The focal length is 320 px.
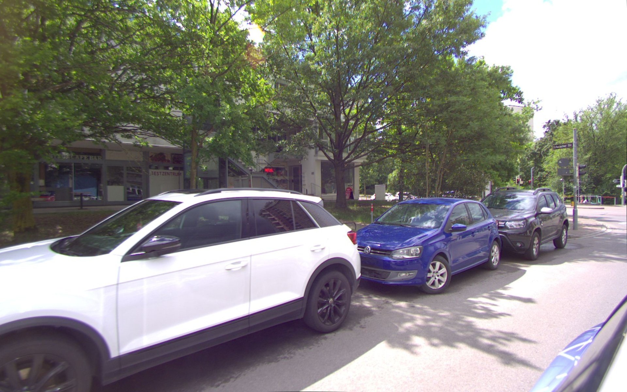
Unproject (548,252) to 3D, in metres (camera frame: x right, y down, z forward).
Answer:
(6.22, 1.49, 8.43)

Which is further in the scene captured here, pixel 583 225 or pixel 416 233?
pixel 583 225

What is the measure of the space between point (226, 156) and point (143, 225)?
22.1 feet

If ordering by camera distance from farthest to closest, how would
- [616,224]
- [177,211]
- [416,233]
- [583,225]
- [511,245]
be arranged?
[616,224] > [583,225] > [511,245] > [416,233] > [177,211]

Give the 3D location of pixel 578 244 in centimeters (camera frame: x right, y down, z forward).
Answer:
(800, 149, 963)

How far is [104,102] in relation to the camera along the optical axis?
824 cm

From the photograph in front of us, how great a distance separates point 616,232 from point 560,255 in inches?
305

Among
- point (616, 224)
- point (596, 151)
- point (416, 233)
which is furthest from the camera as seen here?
point (596, 151)

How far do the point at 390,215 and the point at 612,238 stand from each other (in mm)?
9802

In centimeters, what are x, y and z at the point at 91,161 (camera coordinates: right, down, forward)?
(-1248, -169, 1857)

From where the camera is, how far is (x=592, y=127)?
4742 centimetres

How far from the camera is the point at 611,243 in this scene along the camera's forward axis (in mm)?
9845

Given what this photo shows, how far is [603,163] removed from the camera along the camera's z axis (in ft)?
156

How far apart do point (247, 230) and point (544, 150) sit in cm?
7488

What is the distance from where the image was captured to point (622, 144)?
148 feet

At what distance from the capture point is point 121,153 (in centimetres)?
1956

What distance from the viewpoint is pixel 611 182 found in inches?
1833

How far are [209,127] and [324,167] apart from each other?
2520 cm

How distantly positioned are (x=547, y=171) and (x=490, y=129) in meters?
63.3

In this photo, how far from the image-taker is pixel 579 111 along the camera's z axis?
49949mm

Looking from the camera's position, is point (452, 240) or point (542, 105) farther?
point (542, 105)

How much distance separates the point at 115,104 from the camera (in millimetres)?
8055

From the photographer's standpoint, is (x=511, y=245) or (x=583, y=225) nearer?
(x=511, y=245)
